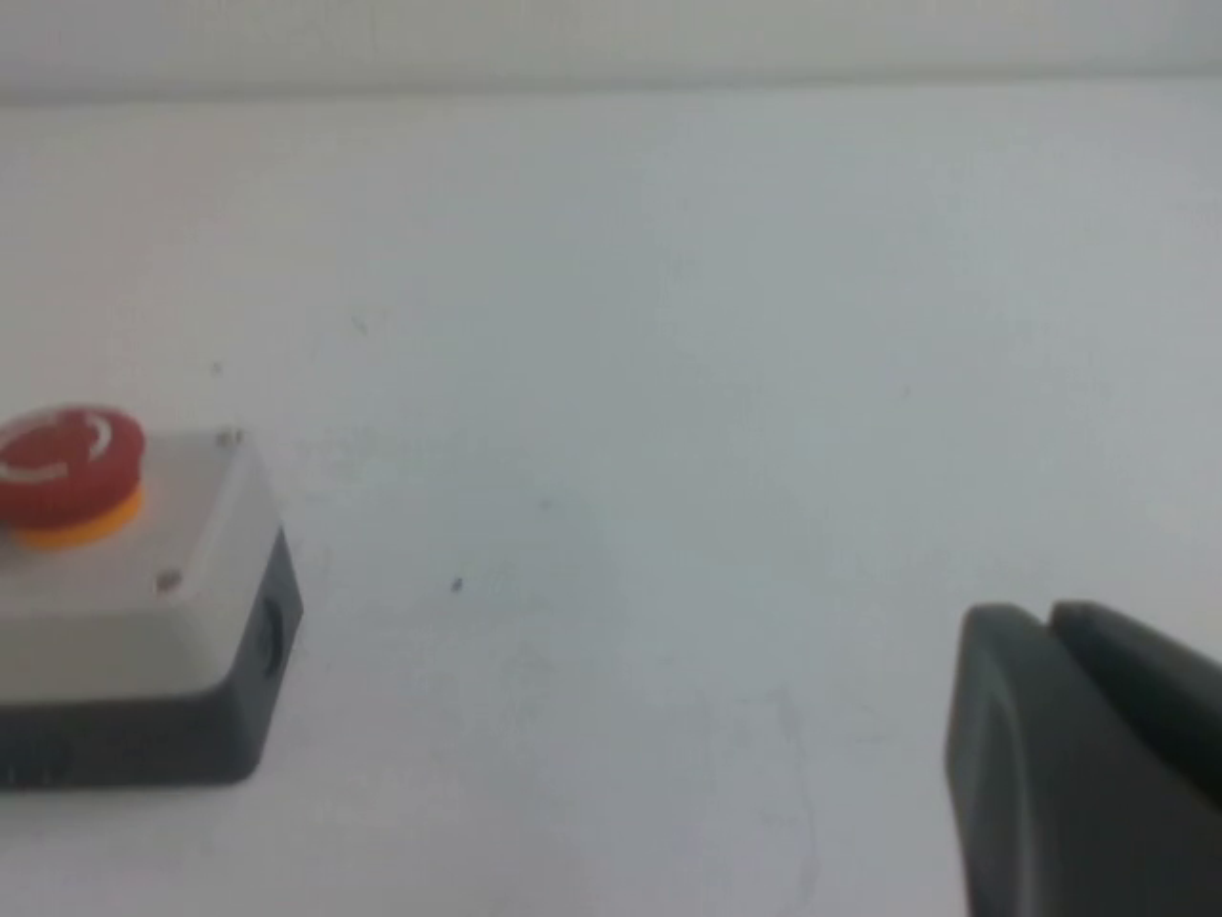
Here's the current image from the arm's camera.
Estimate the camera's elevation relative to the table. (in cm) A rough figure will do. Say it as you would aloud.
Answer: twenty-three centimetres
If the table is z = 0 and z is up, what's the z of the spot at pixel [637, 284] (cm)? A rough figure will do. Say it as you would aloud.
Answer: zero centimetres
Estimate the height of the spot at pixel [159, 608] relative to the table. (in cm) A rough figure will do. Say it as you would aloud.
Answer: six centimetres
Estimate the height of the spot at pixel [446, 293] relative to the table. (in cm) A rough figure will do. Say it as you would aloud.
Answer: zero centimetres
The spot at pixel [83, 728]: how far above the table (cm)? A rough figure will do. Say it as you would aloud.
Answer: three centimetres
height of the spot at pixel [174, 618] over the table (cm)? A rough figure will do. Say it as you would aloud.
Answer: six centimetres
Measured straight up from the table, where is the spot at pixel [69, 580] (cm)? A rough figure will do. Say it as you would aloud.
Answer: seven centimetres
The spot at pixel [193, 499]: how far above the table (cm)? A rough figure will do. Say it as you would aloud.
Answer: seven centimetres
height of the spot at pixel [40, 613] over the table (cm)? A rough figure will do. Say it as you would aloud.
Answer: six centimetres
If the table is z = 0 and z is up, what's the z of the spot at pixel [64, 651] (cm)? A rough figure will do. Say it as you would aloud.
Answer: five centimetres
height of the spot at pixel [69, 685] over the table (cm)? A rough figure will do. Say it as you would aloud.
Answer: four centimetres
